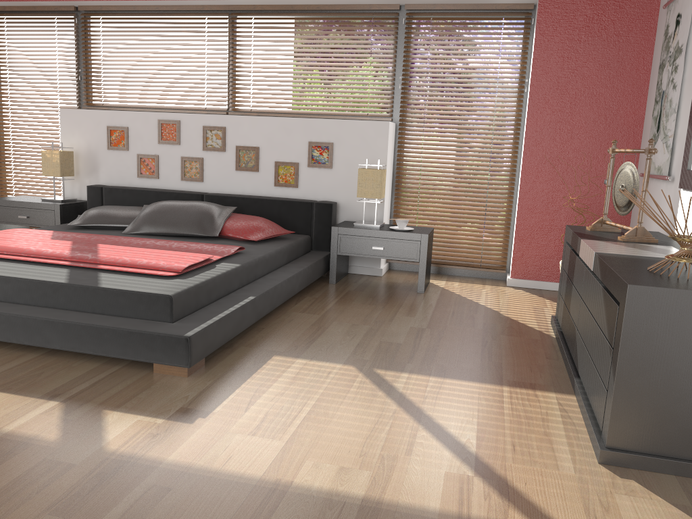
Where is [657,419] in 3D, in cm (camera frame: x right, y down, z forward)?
(101, 52, 193)

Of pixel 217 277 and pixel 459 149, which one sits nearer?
pixel 217 277

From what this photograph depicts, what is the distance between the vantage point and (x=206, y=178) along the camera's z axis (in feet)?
16.3

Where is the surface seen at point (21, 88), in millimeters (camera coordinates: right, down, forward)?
(-3049, -1612, 5638)

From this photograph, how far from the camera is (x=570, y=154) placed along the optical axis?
4.38 m

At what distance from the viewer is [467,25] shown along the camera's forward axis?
462 centimetres

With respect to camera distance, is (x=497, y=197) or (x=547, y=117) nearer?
(x=547, y=117)

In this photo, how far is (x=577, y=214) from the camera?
175 inches

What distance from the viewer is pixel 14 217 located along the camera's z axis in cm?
497

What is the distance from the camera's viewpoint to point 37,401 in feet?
7.31

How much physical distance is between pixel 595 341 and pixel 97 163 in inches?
173

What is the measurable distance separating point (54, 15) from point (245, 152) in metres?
2.28

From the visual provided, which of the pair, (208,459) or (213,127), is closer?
(208,459)

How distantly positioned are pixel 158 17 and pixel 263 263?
2.79 metres

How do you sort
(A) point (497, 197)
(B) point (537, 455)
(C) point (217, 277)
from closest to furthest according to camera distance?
(B) point (537, 455)
(C) point (217, 277)
(A) point (497, 197)

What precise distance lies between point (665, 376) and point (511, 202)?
2.93m

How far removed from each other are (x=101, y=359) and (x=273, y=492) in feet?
4.37

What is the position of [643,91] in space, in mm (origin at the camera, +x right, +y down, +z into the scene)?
(2085, -1176, 4197)

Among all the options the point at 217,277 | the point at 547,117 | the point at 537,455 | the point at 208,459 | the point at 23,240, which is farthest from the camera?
the point at 547,117

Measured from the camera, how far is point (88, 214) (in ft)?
14.5

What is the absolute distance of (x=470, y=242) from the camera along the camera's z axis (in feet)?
15.9

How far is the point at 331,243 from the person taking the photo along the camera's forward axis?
14.3ft

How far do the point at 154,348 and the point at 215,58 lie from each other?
10.9ft
